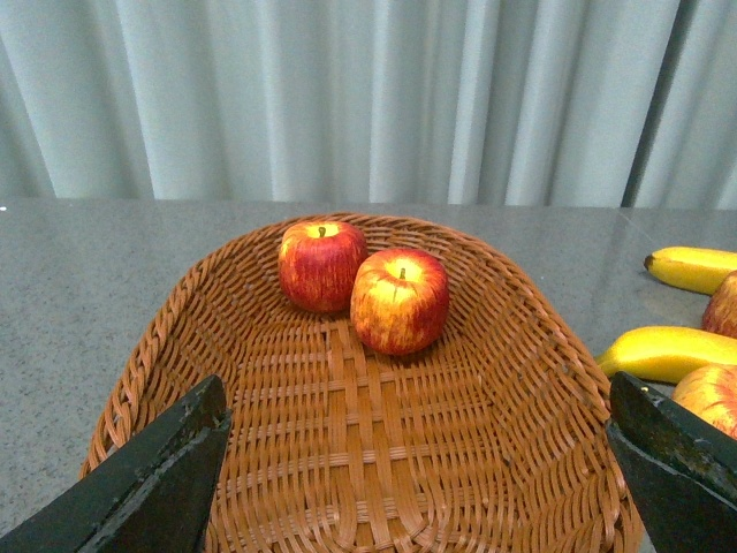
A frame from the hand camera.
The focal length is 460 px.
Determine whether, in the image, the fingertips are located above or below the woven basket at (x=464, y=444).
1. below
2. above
2. above
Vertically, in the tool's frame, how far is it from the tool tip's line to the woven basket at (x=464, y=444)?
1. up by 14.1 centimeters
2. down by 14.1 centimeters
2. down by 14.1 centimeters
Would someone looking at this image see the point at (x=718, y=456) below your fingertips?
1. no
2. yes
2. yes
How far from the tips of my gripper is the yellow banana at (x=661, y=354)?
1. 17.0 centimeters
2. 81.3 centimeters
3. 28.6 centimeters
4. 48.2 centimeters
3. 28.6 centimeters
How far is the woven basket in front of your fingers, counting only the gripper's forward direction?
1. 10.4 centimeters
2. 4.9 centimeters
1. 10.4 centimeters
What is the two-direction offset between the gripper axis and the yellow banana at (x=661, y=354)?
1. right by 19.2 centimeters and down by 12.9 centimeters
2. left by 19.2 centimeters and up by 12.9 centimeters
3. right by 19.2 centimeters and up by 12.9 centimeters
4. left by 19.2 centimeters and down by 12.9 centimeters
1. right by 19.2 centimeters and down by 12.9 centimeters
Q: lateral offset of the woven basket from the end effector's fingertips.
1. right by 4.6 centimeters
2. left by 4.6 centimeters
1. right by 4.6 centimeters
